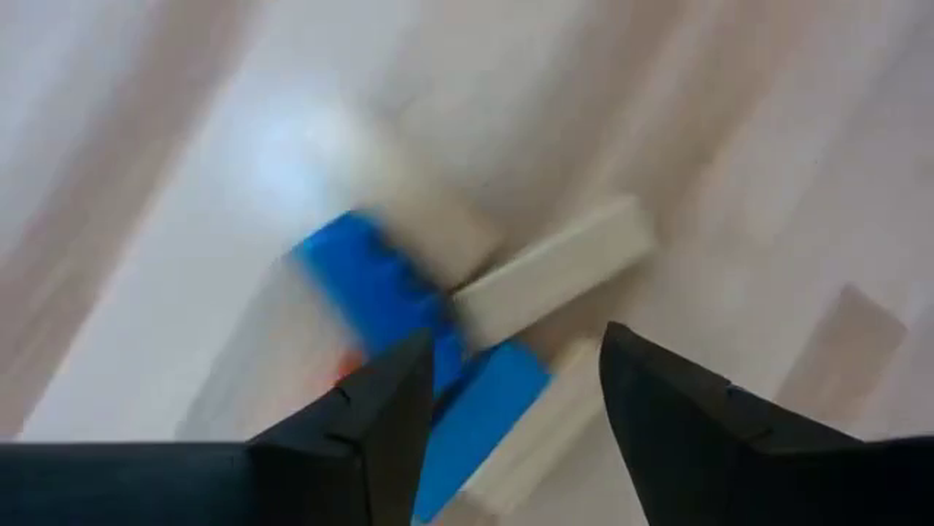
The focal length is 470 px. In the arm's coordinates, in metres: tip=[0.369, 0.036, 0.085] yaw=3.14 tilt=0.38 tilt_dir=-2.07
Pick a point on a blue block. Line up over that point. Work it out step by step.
Blue block: pixel (507, 377)
Going straight down, the gripper lands at: (467, 317)
Error right in the image ≈ 0.015 m
Error up in the image ≈ -0.024 m
Image right, in the arm's axes = (cos(yaw), sin(yaw)) = (cos(3.14), sin(3.14)) = (-1.000, 0.002)
Image up, in the arm's axes = (-sin(yaw), cos(yaw)) = (-0.002, -1.000)
Move = error right × image right + error up × image up = 0.015 × (-1.000, 0.002) + (-0.024) × (-0.002, -1.000) = (-0.015, 0.024) m
Goal = tip + move = (0.369, 0.036) + (-0.015, 0.024) = (0.354, 0.060) m
Distance to move = √((-0.015)² + 0.024²) = 0.028 m
Lined up before the move (within 0.02 m)? 0.028 ≥ 0.02, so no
